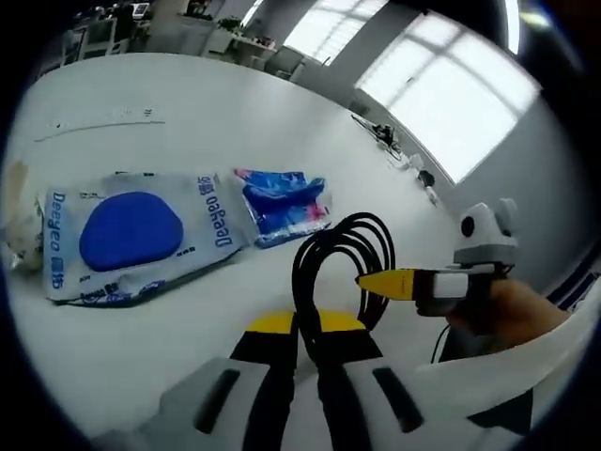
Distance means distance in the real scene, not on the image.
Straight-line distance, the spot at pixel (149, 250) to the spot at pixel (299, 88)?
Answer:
approximately 973 mm
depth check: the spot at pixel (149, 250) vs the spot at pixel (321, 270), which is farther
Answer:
the spot at pixel (321, 270)
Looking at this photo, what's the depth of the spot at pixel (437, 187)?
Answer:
approximately 1688 mm
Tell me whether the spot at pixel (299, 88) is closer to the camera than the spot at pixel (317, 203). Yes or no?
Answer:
no
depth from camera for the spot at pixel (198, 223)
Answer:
approximately 169 mm
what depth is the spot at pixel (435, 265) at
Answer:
approximately 467 mm
